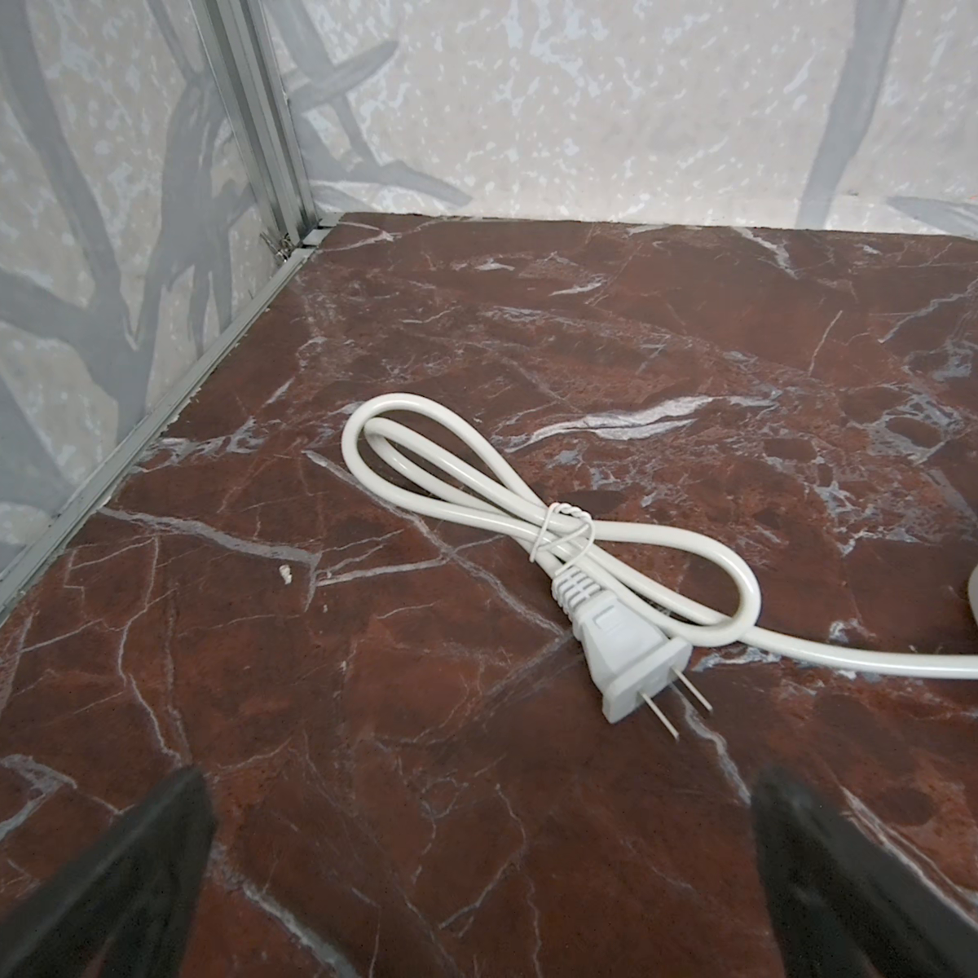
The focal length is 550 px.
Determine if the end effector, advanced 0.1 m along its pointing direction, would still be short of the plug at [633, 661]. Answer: no
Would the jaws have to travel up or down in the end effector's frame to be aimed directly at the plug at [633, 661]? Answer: down
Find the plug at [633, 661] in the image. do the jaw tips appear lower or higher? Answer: lower
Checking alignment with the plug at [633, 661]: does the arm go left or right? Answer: right
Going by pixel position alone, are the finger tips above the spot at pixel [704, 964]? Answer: yes
